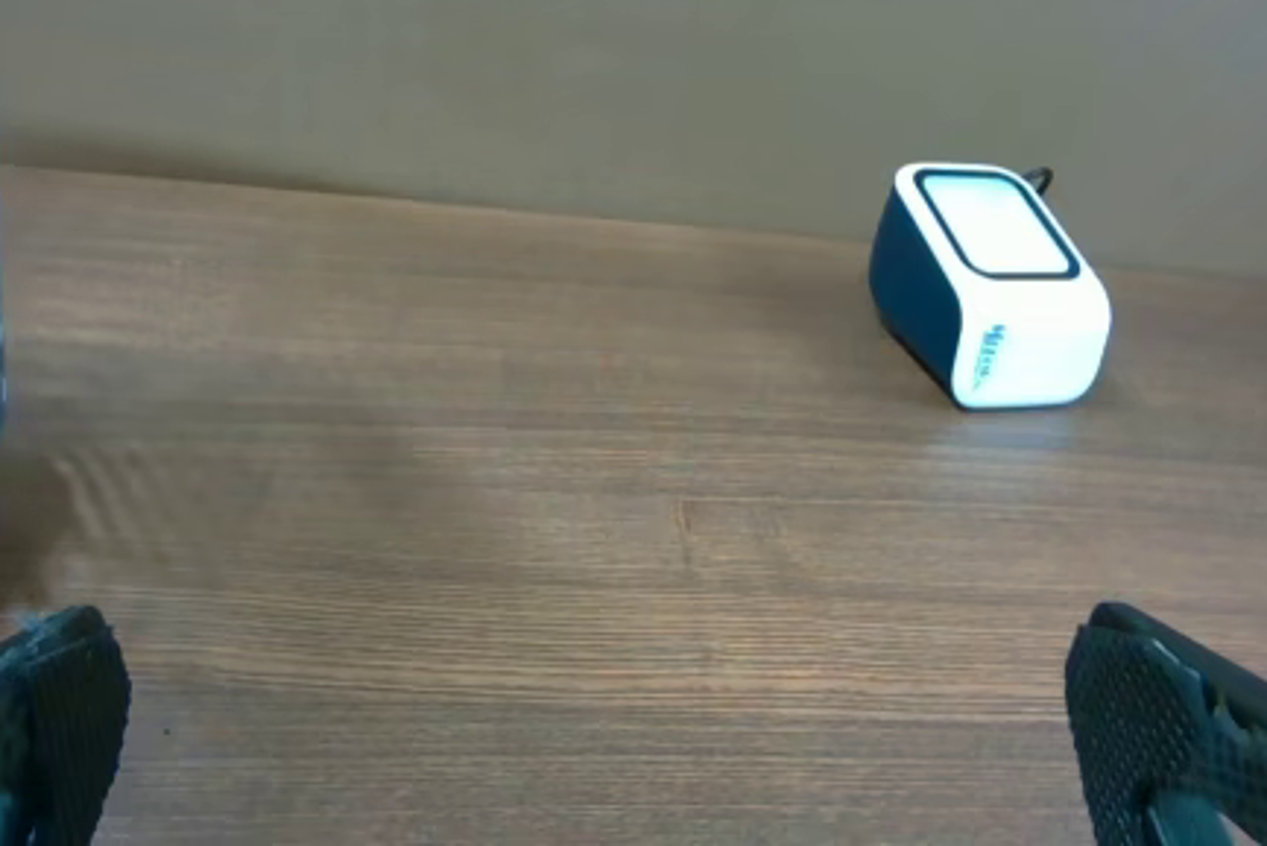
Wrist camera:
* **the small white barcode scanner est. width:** 10 cm
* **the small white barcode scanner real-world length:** 15 cm
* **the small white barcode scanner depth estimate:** 46 cm
